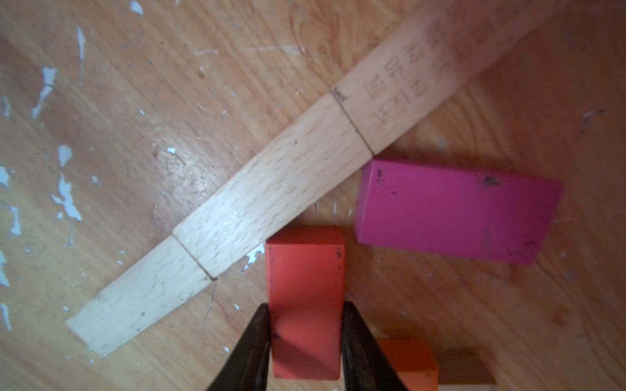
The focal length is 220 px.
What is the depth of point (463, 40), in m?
0.061
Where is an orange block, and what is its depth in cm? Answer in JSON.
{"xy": [406, 358], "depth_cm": 9.6}
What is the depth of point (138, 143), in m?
0.091
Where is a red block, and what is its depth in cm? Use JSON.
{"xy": [305, 264], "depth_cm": 8.2}
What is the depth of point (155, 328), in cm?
11.7
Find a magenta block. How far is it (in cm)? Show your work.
Location: (457, 209)
Edge pixels: (453, 256), (463, 168)
Size in the image = √((463 - 453)² + (256 - 168)²) = 89 px
Actual size ≈ 2.9 cm
Distance from the camera = focal length · actual size / size in the image = 220 · 2.9 / 89 = 7.2 cm
